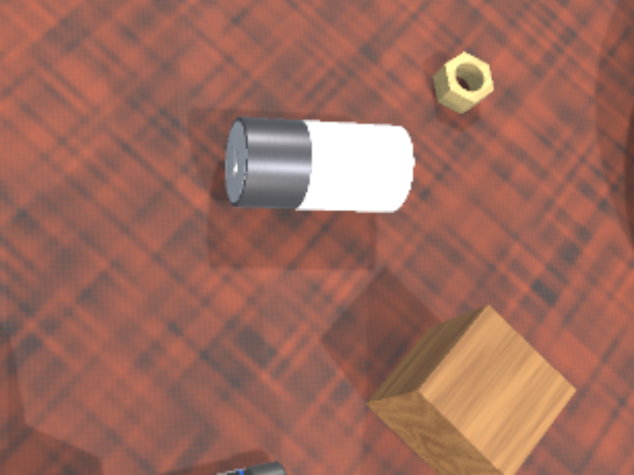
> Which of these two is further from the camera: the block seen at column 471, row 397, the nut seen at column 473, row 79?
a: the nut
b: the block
a
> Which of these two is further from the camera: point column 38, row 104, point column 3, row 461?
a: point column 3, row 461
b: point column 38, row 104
b
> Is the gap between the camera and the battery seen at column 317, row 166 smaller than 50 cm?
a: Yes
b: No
a
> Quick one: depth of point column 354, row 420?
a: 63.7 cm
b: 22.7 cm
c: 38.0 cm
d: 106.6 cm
b
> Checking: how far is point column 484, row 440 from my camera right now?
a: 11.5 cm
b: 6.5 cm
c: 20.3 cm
c
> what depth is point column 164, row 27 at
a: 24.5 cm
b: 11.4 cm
a
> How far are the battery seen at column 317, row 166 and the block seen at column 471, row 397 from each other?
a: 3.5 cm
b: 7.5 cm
b
